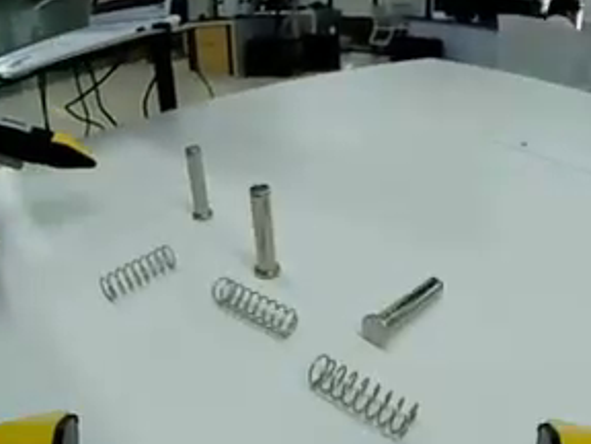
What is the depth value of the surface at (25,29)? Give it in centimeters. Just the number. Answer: 452.1
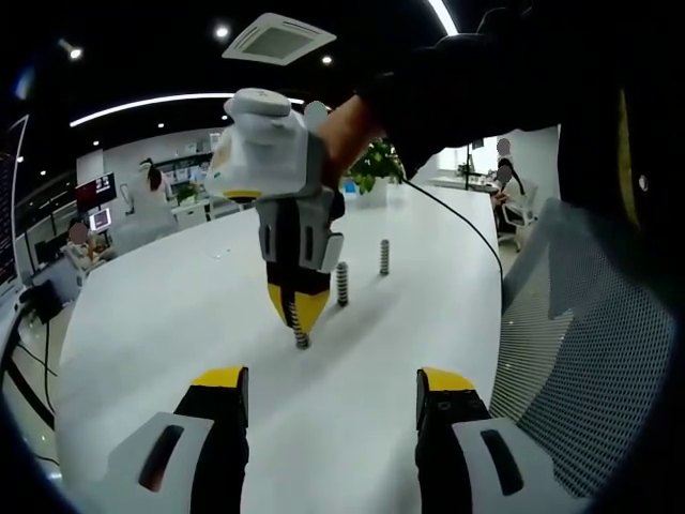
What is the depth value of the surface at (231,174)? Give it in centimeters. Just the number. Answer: 11.9
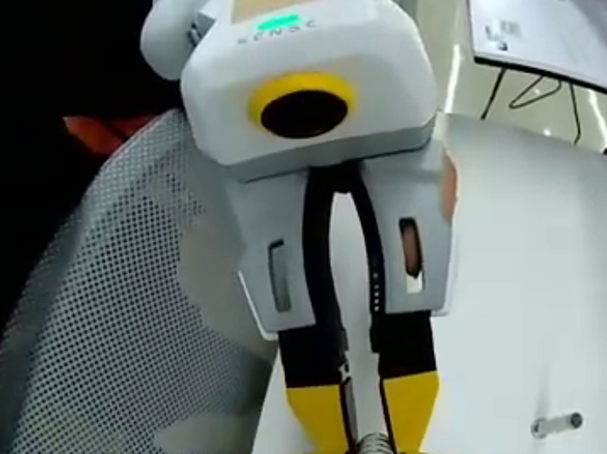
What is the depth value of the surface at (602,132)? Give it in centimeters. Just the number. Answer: 153.7
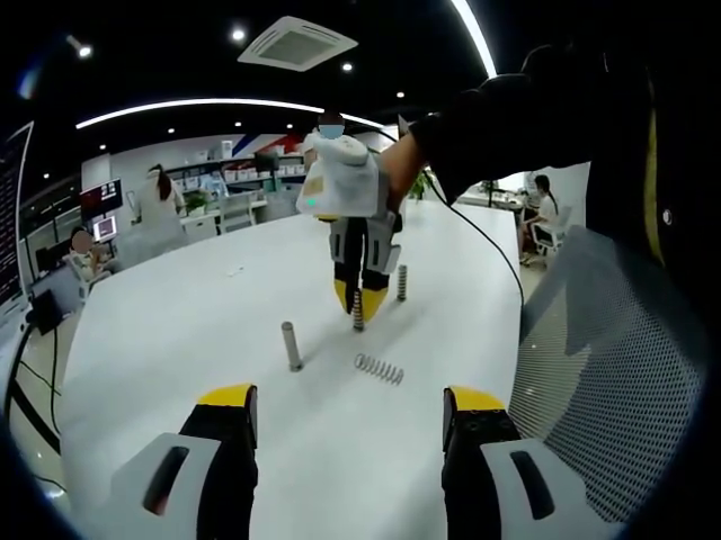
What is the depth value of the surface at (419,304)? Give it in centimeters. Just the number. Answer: 36.7
